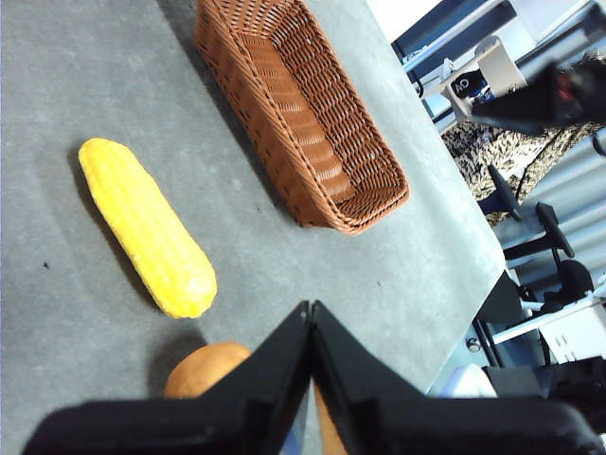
Prompt: What is the longest dimension of the yellow vegetable located at (147,228)? A rough figure will do. Spell it out.
Response: Fourteen centimetres

Prompt: Which one is more in the foreground, the potato located at (204,371) or the basket located at (303,114)?
Response: The potato

